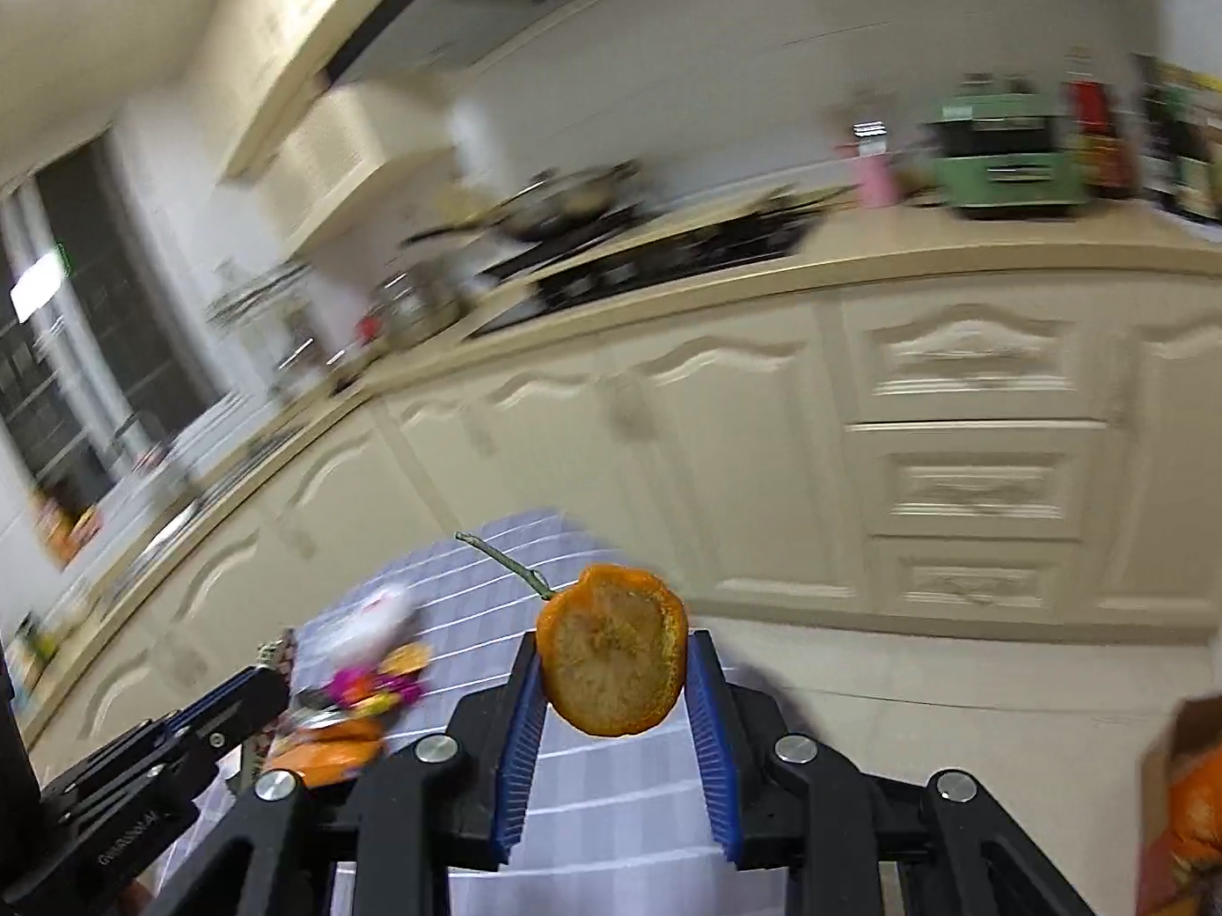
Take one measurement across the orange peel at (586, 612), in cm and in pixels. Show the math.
Physical size ~ 3.1 cm
Opposite edges: (535, 641), (654, 575)
Apparent size = sqrt((654 - 535)**2 + (641 - 575)**2) = 136 px
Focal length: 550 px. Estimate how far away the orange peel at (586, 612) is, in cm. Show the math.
Depth = focal length * physical size / apparent size = 550 * 3.1 / 136 = 12.5 cm
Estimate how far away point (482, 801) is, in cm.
6.9
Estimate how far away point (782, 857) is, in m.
0.063
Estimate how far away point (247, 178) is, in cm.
139.7
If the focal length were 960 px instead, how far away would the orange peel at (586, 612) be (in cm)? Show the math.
Depth = focal length * physical size / apparent size = 960 * 3.1 / 136 = 21.9 cm
